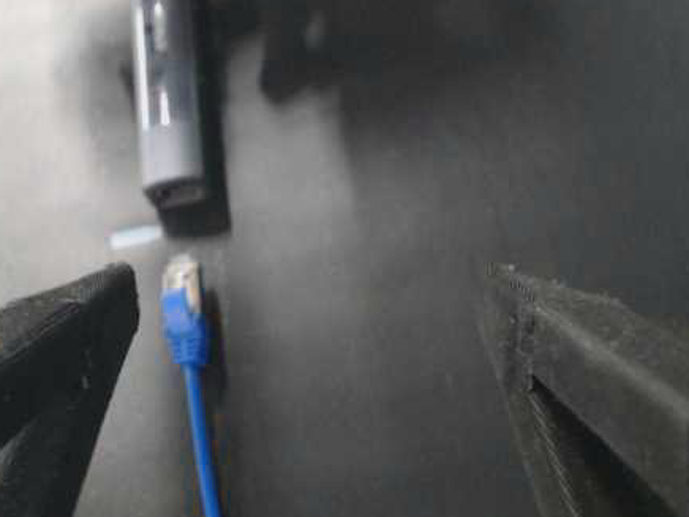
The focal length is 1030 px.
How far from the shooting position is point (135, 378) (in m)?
0.321

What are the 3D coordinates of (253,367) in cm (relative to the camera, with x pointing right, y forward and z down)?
(-2.8, 31.9, 3.4)

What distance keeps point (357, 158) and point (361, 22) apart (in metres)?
0.058

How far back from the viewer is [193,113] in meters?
0.345

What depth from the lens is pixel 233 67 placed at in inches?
14.61

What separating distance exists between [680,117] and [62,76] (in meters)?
0.219

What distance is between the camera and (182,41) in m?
0.358

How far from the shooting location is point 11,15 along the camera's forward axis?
0.390m

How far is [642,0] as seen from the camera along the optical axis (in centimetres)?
37.0

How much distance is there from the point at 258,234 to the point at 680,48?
160 millimetres

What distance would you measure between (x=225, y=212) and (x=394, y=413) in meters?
0.090

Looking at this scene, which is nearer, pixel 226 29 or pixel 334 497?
pixel 334 497

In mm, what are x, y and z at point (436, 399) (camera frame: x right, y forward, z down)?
(28, 310, 42)

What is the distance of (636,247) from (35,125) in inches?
8.32

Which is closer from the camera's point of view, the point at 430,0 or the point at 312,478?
the point at 312,478

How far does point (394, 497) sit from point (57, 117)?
18.1cm

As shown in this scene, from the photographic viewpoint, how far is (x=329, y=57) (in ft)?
1.213

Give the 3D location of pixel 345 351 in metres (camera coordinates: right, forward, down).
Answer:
(0.000, 0.319, 0.029)

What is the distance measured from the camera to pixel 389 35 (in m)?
0.372

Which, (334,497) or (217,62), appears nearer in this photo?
(334,497)

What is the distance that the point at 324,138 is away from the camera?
0.354m
